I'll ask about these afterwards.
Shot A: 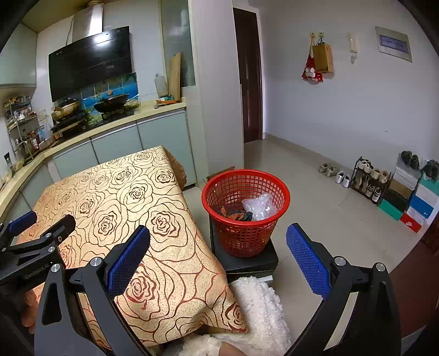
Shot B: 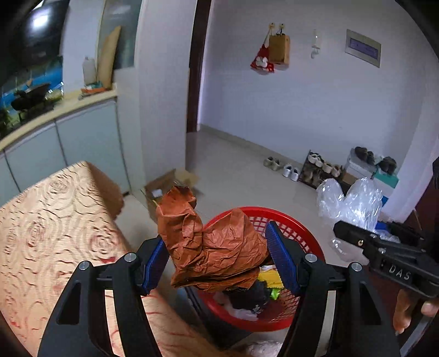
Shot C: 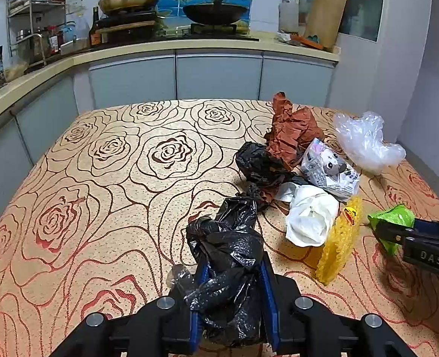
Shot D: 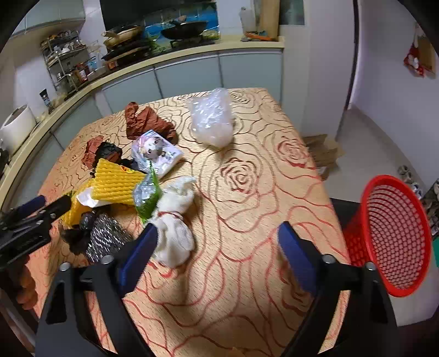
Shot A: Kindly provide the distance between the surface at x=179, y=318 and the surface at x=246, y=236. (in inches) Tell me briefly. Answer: Approximately 8.7 inches.
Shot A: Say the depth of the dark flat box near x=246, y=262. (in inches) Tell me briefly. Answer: Roughly 16.6 inches from the viewpoint.
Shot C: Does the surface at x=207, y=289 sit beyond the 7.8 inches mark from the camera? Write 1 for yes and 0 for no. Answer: 0
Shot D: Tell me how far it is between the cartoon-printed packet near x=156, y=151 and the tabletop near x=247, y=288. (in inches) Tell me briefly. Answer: 8.1 inches
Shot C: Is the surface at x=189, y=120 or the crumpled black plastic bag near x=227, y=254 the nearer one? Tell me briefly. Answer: Closer: the crumpled black plastic bag near x=227, y=254
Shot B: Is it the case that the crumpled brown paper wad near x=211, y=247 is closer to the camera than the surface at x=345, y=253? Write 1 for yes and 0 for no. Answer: 1
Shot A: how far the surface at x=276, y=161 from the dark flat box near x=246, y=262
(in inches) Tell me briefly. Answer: Best guess: 64.3 inches.
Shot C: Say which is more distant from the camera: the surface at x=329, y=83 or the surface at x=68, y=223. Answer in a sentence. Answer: It's the surface at x=329, y=83.
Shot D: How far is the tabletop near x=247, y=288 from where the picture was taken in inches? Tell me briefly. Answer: 5.1 inches, roughly.
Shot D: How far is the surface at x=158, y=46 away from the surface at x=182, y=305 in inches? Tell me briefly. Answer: Roughly 62.2 inches in a straight line.
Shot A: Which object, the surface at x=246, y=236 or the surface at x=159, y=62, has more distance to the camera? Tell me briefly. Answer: Probably the surface at x=159, y=62.
